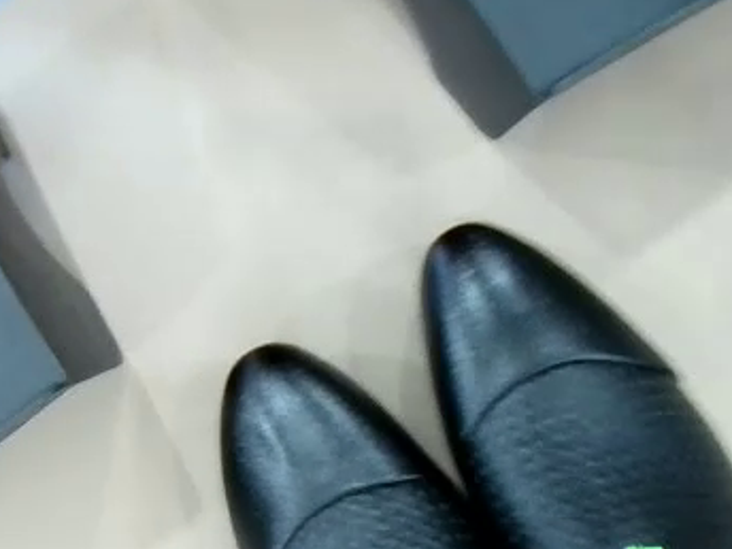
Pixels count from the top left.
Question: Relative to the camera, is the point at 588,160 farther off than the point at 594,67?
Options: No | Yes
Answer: Yes

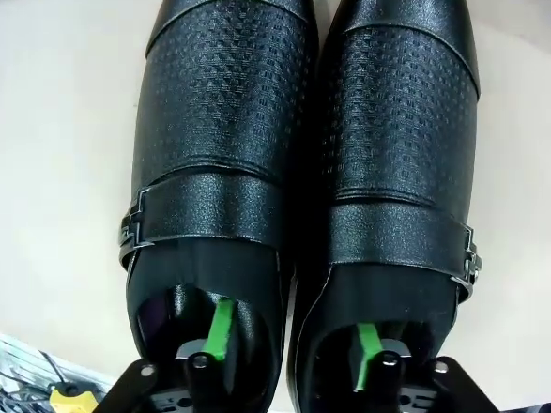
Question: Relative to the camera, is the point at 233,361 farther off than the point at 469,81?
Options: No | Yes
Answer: No

